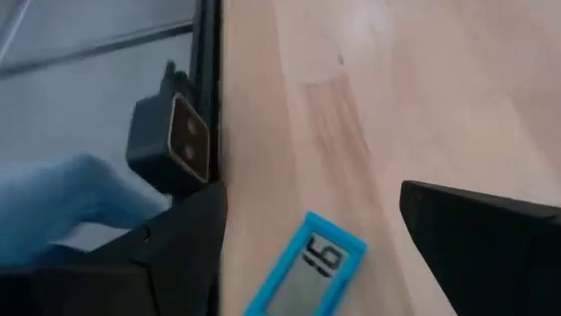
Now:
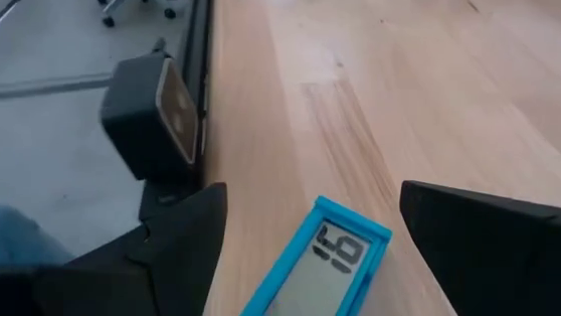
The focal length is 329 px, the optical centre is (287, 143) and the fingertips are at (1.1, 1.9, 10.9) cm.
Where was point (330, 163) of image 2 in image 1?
[325, 169]
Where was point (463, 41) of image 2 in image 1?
[471, 23]
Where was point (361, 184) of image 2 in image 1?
[351, 191]
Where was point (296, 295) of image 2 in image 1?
[288, 295]
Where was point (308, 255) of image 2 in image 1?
[298, 262]
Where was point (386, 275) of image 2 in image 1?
[364, 276]
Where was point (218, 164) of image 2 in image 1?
[229, 168]
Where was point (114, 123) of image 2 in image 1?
[135, 161]
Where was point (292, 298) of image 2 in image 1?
[285, 297]
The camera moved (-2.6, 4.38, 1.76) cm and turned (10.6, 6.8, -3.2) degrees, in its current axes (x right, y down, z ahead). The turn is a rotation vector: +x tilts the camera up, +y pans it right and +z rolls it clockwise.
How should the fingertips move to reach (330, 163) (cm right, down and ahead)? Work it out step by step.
Same point in image 1: (325, 169)
Lens distortion: small
Without the rotation = (325, 169) rotated by (-10.6, -6.8, 3.2) degrees = (283, 233)
Disparity in y = 233 - 163 = 70 px
Pixels from centre = 233 - 143 = 90 px
Depth = (focal length * move down - pixels from centre * move ahead) / disparity = (329 * 4.38 - 90 * 1.76) / 70 = (1441.02 - 158.4) / 70 = 1282.62 / 70 = 18.3 cm
Right of the camera = (x - centre x) * depth / focal length = (330 - 287) * 18.3 / 329 = 2.4 cm
Down from the camera = (y - centre y) * depth / focal length = (163 - 143) * 18.3 / 329 = 1.1 cm
From the fingertips = (right, down, depth) - fingertips = (2.4, 1.1, 18.3) - (1.1, 1.9, 10.9) = (1.3, -0.8, 7.4) cm
Between the fingers? no
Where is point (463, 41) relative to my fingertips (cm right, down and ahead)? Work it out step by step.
Same point in image 1: (471, 23)
Lens distortion: small
Without the rotation = (471, 23) rotated by (-10.6, -6.8, 3.2) degrees = (420, 101)
Disparity in y = 101 - 41 = 60 px
Pixels from centre = 101 - 143 = -42 px
Depth = (focal length * move down - pixels from centre * move ahead) / disparity = (329 * 4.38 - (-42) * 1.76) / 60 = (1441.02 - (-73.92)) / 60 = 1514.94 / 60 = 25.2 cm
Right of the camera ~ 13.7 cm
Down from the camera ~ -7.9 cm
From the fingertips = (right, down, depth) - fingertips = (13.7, -7.9, 25.2) - (1.1, 1.9, 10.9) = (12.6, -9.8, 14.3) cm
Between the fingers? no
